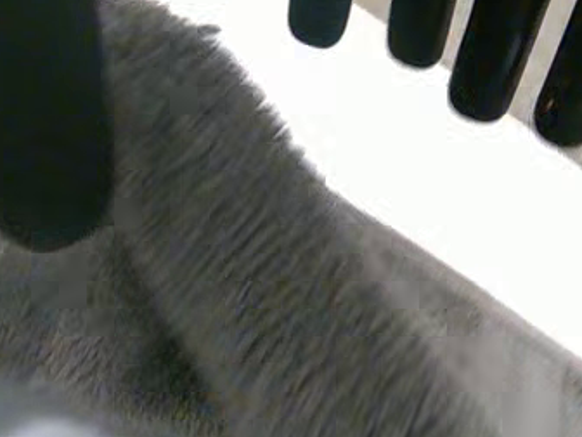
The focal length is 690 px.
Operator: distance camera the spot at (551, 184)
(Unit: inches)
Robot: That's 21 in.
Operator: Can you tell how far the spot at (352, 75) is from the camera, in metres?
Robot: That's 0.58 m.
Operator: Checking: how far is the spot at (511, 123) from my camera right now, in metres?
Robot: 0.61 m.
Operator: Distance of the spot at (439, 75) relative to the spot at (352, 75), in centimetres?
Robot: About 11 cm, straight-line.
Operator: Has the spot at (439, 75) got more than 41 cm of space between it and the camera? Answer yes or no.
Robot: Yes.
